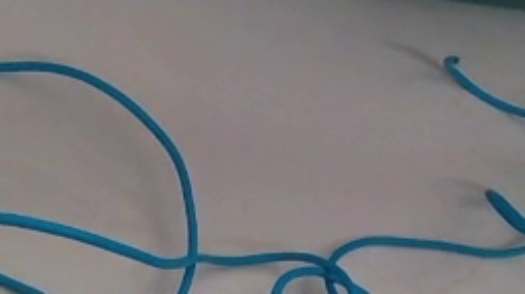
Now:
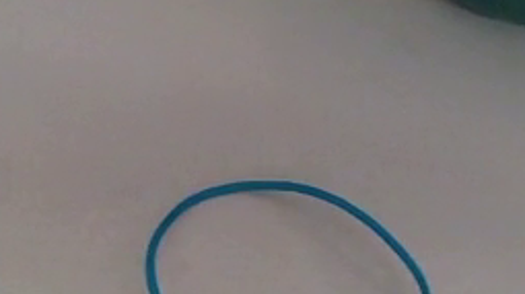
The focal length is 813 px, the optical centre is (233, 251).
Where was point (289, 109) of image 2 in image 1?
[180, 43]
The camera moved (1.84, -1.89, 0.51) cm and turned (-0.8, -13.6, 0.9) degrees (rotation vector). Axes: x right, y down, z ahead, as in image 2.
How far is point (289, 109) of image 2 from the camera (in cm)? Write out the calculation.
Same point in image 1: (180, 43)
Lens distortion: small
With the camera's turn undone = (180, 43) rotated by (0.8, 13.6, -0.9) degrees = (371, 27)
Parallax in x = 371 - 289 = 82 px
Pixels from centre = 371 - 233 = 138 px
Depth = (focal length × move right - pixels from centre × move ahead) / parallax = (813 × 1.84 - 138 × 0.51) / 82 = (1495.92 - 70.38) / 82 = 1425.54 / 82 = 17.4 cm
